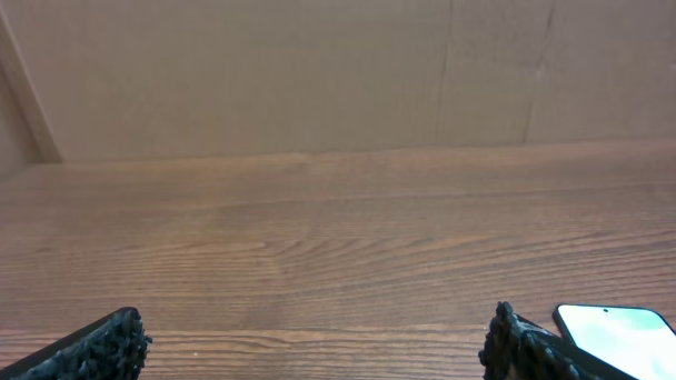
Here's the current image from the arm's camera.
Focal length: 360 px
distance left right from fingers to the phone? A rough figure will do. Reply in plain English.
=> Maybe 227 mm to the right.
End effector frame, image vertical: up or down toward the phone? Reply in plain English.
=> Camera frame says down.
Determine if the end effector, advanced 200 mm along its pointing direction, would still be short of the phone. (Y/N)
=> N
